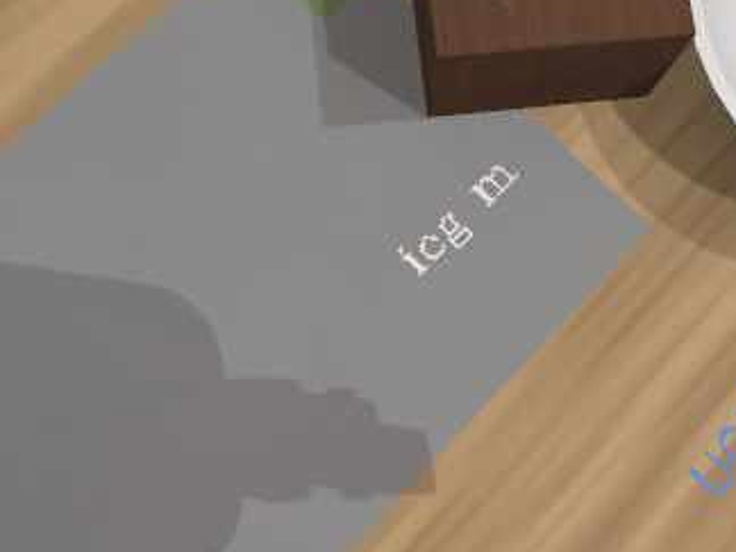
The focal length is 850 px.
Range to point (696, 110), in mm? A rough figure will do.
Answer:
179 mm.
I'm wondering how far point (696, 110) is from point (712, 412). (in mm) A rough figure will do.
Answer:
65 mm.
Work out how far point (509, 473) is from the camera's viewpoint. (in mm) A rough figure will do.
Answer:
166 mm.
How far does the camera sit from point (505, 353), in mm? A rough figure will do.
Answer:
171 mm.
